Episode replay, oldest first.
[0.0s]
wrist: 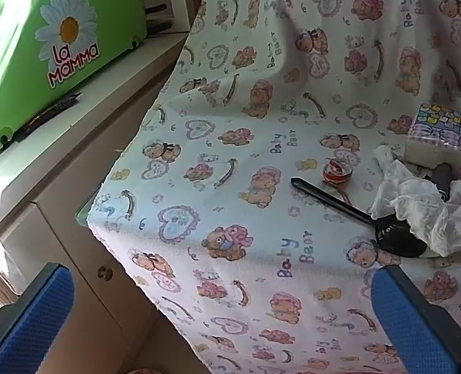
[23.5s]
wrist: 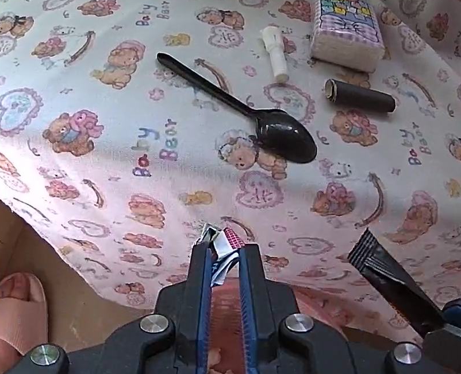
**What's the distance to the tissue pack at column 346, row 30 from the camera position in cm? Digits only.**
22.1

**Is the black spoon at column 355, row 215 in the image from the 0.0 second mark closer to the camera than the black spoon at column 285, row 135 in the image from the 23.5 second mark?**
no

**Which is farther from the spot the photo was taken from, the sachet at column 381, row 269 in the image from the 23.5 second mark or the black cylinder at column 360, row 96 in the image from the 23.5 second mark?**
black cylinder

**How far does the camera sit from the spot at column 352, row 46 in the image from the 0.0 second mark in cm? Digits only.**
32.2

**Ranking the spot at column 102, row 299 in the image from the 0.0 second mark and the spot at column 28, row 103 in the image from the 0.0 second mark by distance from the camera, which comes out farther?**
spot at column 102, row 299 in the image from the 0.0 second mark

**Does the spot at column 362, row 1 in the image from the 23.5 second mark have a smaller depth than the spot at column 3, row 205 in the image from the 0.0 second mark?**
yes

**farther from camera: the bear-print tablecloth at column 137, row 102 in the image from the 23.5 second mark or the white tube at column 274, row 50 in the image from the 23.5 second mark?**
white tube

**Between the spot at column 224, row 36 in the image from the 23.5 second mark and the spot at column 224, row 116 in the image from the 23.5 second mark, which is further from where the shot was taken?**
spot at column 224, row 36 in the image from the 23.5 second mark

